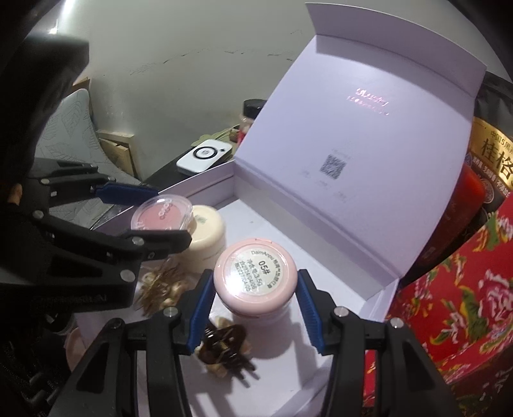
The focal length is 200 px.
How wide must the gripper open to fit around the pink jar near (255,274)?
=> Around 4.7 centimeters
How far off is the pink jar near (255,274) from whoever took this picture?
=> Around 10.7 centimeters
